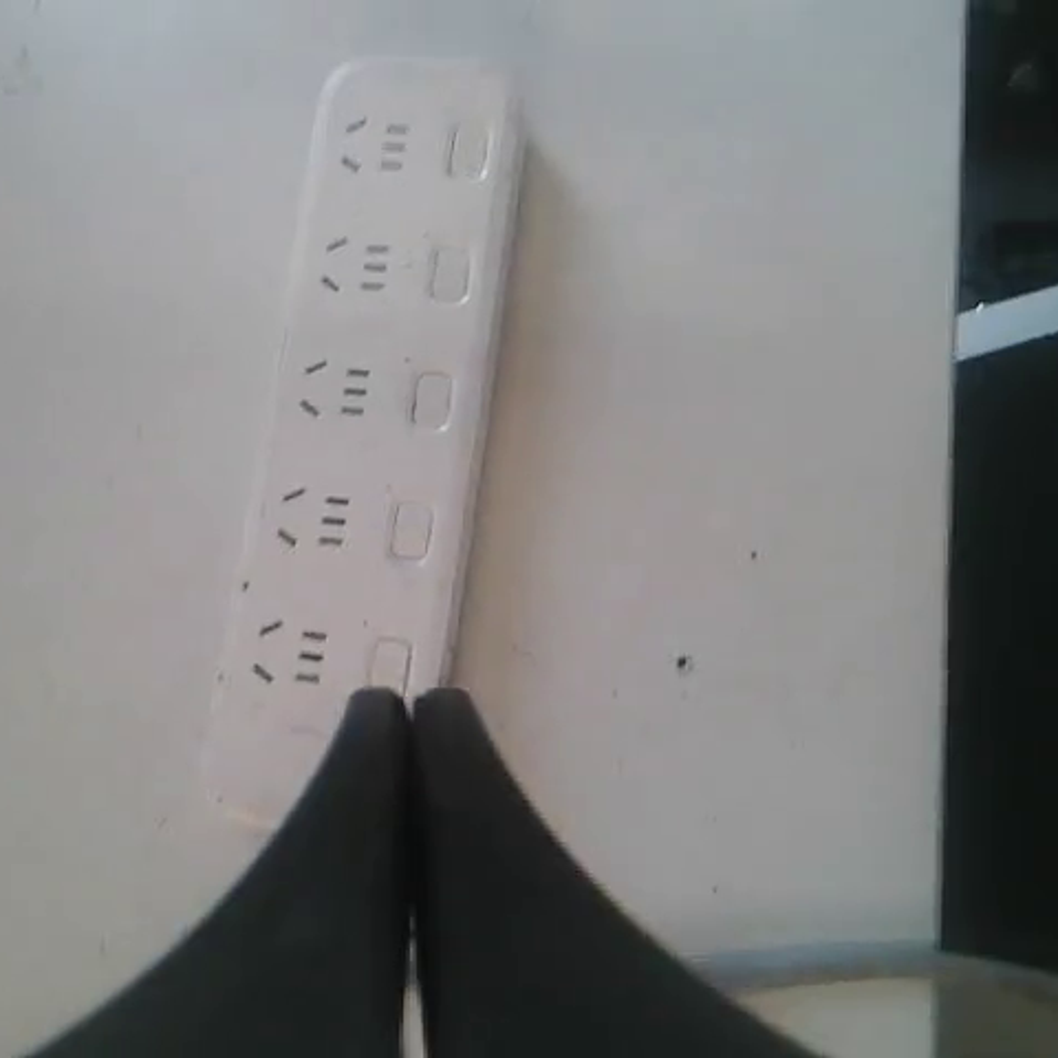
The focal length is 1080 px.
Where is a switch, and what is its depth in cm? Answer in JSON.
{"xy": [435, 386], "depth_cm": 35.3}
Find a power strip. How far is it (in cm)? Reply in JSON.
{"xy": [362, 508], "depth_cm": 34.4}
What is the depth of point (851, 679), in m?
0.326
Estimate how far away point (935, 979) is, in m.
0.306
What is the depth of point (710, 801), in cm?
32.6
